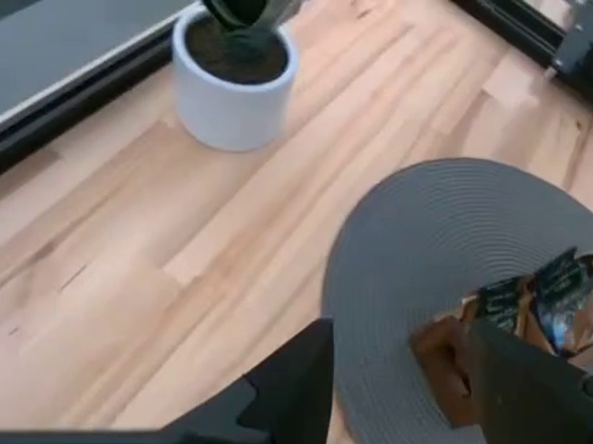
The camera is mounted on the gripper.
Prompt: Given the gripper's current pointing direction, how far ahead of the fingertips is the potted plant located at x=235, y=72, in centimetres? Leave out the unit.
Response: 28.2

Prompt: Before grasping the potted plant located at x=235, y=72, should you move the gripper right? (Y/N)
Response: N

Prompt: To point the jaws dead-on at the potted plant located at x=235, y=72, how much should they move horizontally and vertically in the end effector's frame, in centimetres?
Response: left by 10.6, up by 7.1

